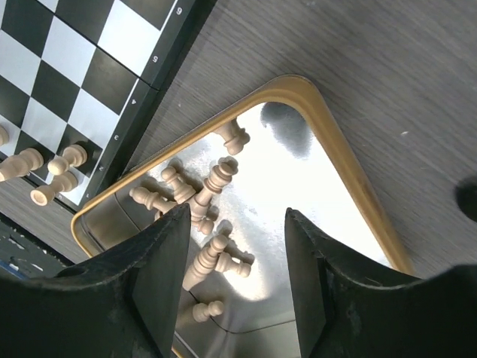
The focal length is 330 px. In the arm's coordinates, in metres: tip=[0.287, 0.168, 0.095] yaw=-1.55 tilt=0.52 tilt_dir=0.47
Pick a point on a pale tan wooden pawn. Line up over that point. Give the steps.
Pale tan wooden pawn: at (63, 184)
Spot straight below the gripper: (266, 154)
Error right in the picture ~ -0.151 m
Error up in the picture ~ -0.029 m
Picture right, in the arm's axes = (cos(yaw), sin(yaw)) = (cos(-1.55), sin(-1.55)) = (0.021, -1.000)
Picture up, in the arm's axes = (-sin(yaw), cos(yaw)) = (1.000, 0.021)
Move = error right * picture right + error up * picture up = -0.151 * (0.021, -1.000) + (-0.029) * (1.000, 0.021) = (-0.032, 0.150) m
Target = tip + move = (0.287, 0.168) + (-0.032, 0.150) = (0.255, 0.318) m
Distance to move = sqrt((-0.032)**2 + 0.150**2) = 0.153 m
Already lined up (within 0.02 m)? 0.153 >= 0.02, so no
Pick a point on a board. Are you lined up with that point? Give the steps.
Board: at (48, 65)
Spot straight below the gripper: (266, 154)
Error right in the picture ~ -0.147 m
Error up in the picture ~ 0.056 m
Picture right, in the arm's axes = (cos(yaw), sin(yaw)) = (cos(-1.55), sin(-1.55)) = (0.021, -1.000)
Picture up, in the arm's axes = (-sin(yaw), cos(yaw)) = (1.000, 0.021)
Move = error right * picture right + error up * picture up = -0.147 * (0.021, -1.000) + 0.056 * (1.000, 0.021) = (0.053, 0.148) m
Target = tip + move = (0.287, 0.168) + (0.053, 0.148) = (0.340, 0.316) m
Distance to move = sqrt(0.053**2 + 0.148**2) = 0.157 m
Lined up (within 0.02 m)? 0.157 >= 0.02, so no
